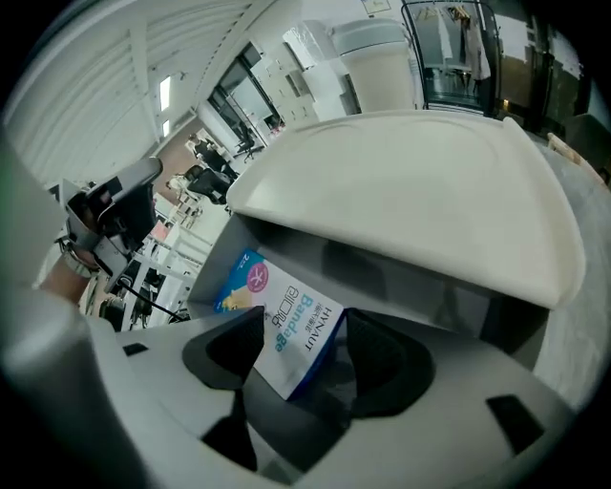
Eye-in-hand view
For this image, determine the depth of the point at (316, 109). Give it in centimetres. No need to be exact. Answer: Around 179 centimetres.
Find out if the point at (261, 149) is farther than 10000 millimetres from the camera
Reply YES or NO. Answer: NO.
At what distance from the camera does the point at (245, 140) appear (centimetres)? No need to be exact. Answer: Around 363 centimetres.
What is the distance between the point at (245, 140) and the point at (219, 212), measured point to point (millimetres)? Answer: Around 2409 millimetres.
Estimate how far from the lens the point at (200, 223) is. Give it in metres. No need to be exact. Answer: Around 3.42 metres.
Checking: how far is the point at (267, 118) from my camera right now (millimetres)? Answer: Around 3251 millimetres.
